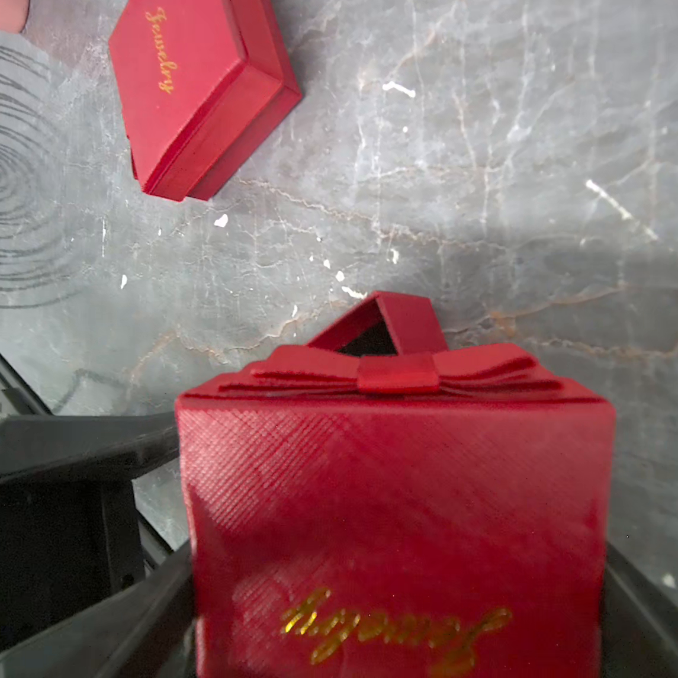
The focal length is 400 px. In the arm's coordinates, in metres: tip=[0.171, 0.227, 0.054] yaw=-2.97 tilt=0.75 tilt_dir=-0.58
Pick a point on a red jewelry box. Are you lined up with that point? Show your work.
Red jewelry box: at (200, 60)
Going straight down, the gripper lands at: (395, 547)
Error right in the image: about -0.099 m
Error up in the image: about 0.148 m
Image right, in the arm's axes = (cos(yaw), sin(yaw)) = (cos(-2.97), sin(-2.97)) = (-0.985, -0.171)
Image up, in the arm's axes = (-sin(yaw), cos(yaw)) = (0.171, -0.985)
Move = error right * image right + error up * image up = -0.099 * (-0.985, -0.171) + 0.148 * (0.171, -0.985) = (0.123, -0.129) m
New position = tip + move = (0.171, 0.227) + (0.123, -0.129) = (0.294, 0.098) m
Length of the move = sqrt(0.123^2 + (-0.129)^2) = 0.178 m
Lined up (within 0.02 m)? 0.178 >= 0.02, so no
